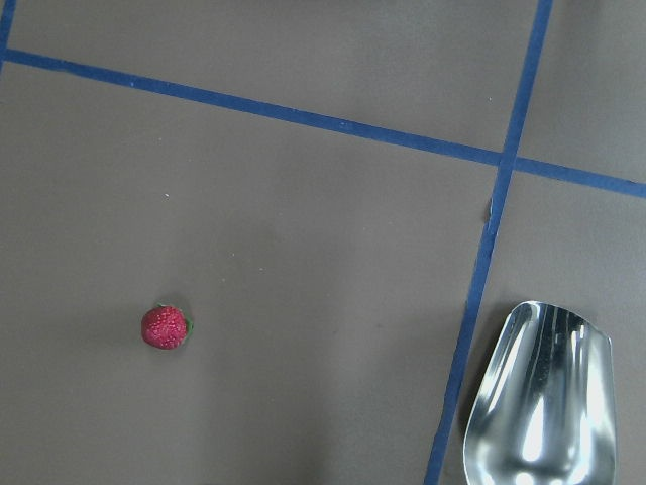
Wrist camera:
**Question:** How far does the surface at column 133, row 58 sit from the surface at column 504, row 465 (cm)?
**Answer:** 39.9

**Question:** distance from camera to the surface at column 133, row 58 (cm)?
**Answer:** 35.5

**Question:** What's the camera's distance to the strawberry at column 164, row 327 (cm)?
**Answer:** 32.8

